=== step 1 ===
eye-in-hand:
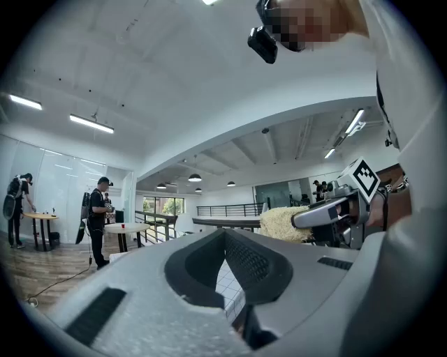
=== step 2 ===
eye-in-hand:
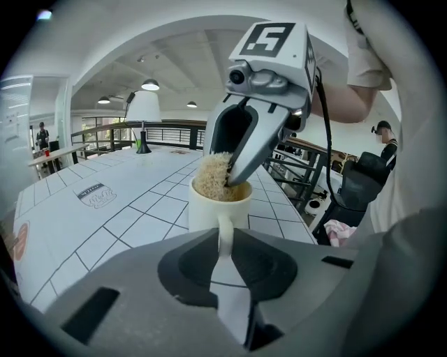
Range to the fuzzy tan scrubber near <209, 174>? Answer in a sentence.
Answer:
It's roughly 0.11 m from the lens.
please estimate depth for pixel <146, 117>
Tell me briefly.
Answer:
About 0.44 m.
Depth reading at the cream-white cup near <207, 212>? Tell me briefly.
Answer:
0.12 m, roughly.
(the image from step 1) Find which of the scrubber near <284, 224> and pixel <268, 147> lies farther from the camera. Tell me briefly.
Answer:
Pixel <268, 147>, I'd say.
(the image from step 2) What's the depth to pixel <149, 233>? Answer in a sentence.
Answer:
The camera is 0.14 m from pixel <149, 233>.
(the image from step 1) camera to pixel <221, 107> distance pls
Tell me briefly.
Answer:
Roughly 1.61 m.
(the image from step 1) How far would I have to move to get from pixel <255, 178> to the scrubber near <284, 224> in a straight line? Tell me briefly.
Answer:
~6.41 m
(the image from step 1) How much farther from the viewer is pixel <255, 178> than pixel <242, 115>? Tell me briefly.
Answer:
4.95 m farther.
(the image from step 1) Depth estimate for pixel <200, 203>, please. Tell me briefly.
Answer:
Depth: 7.54 m.
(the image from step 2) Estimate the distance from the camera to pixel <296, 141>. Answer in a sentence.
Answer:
It's about 0.79 m away.
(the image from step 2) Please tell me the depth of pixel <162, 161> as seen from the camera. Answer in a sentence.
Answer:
It's about 0.46 m away.
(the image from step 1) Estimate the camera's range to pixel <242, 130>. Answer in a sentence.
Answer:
I'd estimate 1.39 m.
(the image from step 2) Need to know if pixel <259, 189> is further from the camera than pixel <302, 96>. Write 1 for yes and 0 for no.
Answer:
1
